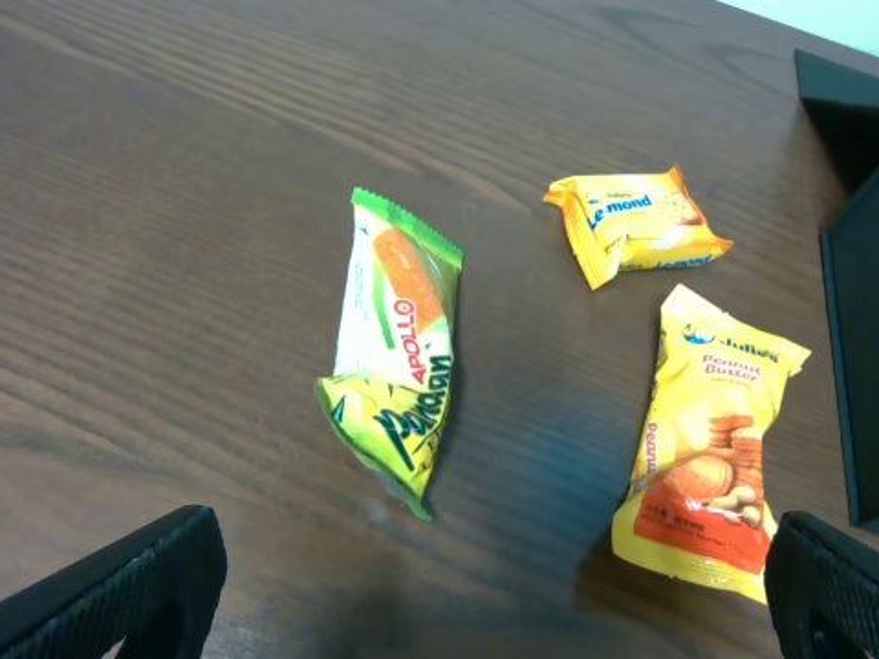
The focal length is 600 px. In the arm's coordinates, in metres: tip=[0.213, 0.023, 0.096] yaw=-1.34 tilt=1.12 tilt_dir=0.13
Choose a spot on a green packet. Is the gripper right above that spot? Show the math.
Green packet: at (383, 394)
Going straight down, the gripper lands at: (414, 652)
Gap right in the picture ≈ -0.019 m
Gap up in the picture ≈ 0.071 m
Picture right, in the arm's axes = (cos(yaw), sin(yaw)) = (cos(-1.34), sin(-1.34)) = (0.229, -0.973)
Picture up, in the arm's axes = (-sin(yaw), cos(yaw)) = (0.973, 0.229)
Move = gap right * picture right + gap up * picture up = -0.019 * (0.229, -0.973) + 0.071 * (0.973, 0.229) = (0.065, 0.035) m
Goal = tip + move = (0.213, 0.023) + (0.065, 0.035) = (0.278, 0.058) m
Length of the move = sqrt(0.065^2 + 0.035^2) = 0.074 m
Lined up (within 0.02 m)? 0.074 >= 0.02, so no
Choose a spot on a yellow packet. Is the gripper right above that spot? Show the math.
Yellow packet: at (693, 520)
Going straight down, the gripper lands at: (414, 652)
Gap right in the picture ≈ 0.087 m
Gap up in the picture ≈ 0.039 m
Picture right, in the arm's axes = (cos(yaw), sin(yaw)) = (cos(-1.34), sin(-1.34)) = (0.229, -0.973)
Picture up, in the arm's axes = (-sin(yaw), cos(yaw)) = (0.973, 0.229)
Move = gap right * picture right + gap up * picture up = 0.087 * (0.229, -0.973) + 0.039 * (0.973, 0.229) = (0.058, -0.076) m
Goal = tip + move = (0.213, 0.023) + (0.058, -0.076) = (0.271, -0.053) m
Length of the move = sqrt(0.058^2 + (-0.076)^2) = 0.096 m
Lined up (within 0.02 m)? 0.096 >= 0.02, so no
